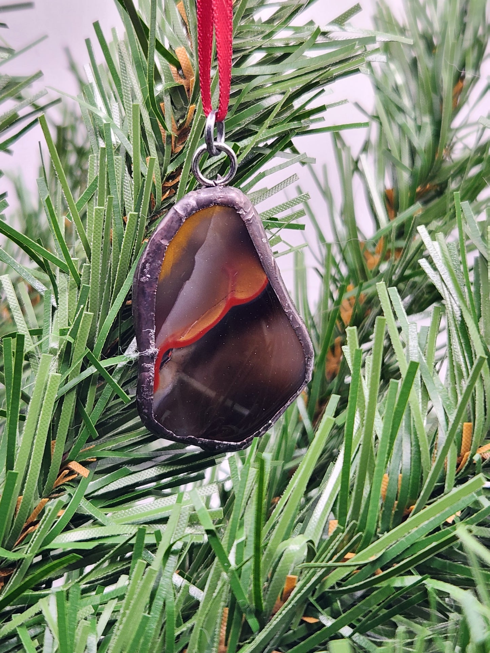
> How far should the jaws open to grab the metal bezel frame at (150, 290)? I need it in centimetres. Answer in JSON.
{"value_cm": 2.8}
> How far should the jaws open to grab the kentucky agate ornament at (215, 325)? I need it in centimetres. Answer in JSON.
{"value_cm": 3.0}
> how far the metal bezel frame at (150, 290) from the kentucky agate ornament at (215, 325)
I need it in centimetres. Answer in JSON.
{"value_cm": 2.0}
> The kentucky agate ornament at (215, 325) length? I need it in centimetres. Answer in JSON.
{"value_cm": 4.9}
